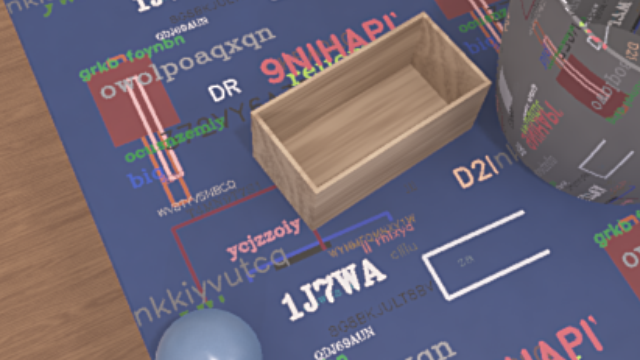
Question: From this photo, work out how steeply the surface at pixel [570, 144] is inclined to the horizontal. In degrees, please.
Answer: 84°

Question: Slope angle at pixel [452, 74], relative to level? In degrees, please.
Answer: 90°

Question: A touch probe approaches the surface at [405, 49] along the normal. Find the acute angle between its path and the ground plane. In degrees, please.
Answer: 0°

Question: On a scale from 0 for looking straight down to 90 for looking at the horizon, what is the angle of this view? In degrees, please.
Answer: 28°

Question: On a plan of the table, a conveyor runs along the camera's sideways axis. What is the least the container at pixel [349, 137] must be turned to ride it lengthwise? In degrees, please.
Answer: 36°

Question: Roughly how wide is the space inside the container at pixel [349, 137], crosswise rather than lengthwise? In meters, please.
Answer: 0.059 m

